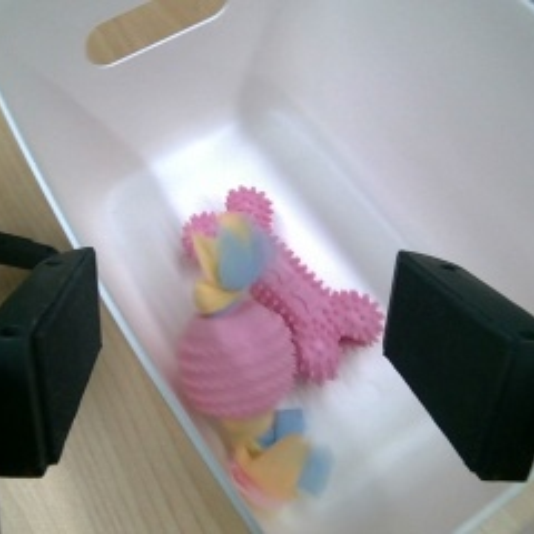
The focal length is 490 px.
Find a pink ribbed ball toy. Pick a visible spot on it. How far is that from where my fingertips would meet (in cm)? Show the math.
Where the fingertips would meet: at (242, 295), depth ≈ 11.2 cm
Pink ribbed ball toy: at (236, 368), depth ≈ 22.2 cm
Forward = object depth - fingertip depth = 22.2 - 11.2 = 11.0 cm
Right of the fingertips ≈ 0.6 cm
Down from the fingertips ≈ 4.0 cm
Straight-line distance = √(forward² + right² + down²) = √(11.0² + 0.6² + 4.0²) = 11.7 cm
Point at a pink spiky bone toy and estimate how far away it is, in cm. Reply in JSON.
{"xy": [301, 294], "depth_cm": 24.9}
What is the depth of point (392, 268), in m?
0.286
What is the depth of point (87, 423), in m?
0.263
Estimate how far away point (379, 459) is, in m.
0.245
